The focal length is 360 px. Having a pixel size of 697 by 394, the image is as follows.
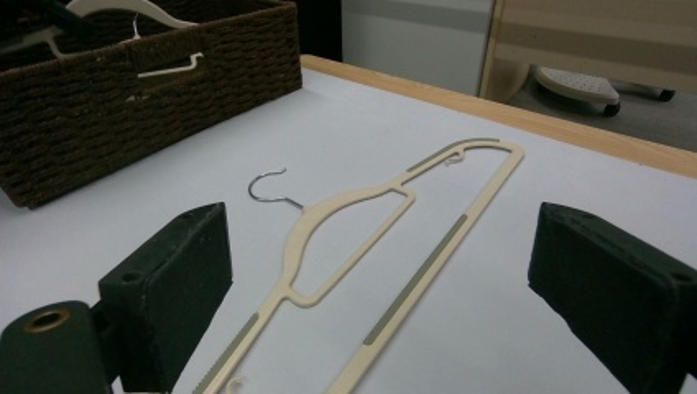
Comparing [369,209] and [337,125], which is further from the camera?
[337,125]

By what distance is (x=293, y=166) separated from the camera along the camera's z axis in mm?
387

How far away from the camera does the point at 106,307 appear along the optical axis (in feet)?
0.204

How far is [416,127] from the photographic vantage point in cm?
43.8

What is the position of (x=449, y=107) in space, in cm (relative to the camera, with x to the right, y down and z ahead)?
(14.7, -12.8, 51.4)

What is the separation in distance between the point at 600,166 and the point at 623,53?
3.597 feet

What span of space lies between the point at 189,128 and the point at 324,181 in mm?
200

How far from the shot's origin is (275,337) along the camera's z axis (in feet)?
0.772

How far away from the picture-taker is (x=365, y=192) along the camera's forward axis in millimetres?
343

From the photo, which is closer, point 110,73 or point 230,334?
point 230,334

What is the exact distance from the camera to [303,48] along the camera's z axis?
1603 millimetres

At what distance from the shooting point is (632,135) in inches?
57.89

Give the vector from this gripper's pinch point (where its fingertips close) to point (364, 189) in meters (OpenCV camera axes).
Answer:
(0.007, -0.013, 0.236)

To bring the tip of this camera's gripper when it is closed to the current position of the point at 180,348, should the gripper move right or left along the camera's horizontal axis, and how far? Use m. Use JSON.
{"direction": "left", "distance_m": 0.042}

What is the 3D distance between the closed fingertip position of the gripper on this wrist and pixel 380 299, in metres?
0.157

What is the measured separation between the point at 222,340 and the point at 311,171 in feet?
0.634

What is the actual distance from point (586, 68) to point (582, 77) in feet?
1.767

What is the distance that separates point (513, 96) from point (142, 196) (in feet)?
6.109

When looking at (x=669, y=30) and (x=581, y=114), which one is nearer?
(x=669, y=30)

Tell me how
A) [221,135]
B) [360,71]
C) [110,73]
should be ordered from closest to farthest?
[110,73], [221,135], [360,71]

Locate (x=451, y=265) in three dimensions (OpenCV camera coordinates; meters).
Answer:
(0.079, 0.052, 0.272)

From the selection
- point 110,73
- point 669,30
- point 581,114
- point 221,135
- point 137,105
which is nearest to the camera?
point 110,73

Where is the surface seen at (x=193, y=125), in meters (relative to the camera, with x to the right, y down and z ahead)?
(-0.192, -0.088, 0.442)

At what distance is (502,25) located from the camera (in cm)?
133.0

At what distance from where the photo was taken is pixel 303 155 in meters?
0.405

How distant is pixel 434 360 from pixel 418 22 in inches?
60.24

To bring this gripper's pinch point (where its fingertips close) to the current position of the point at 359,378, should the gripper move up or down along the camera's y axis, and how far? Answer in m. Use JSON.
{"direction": "down", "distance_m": 0.102}
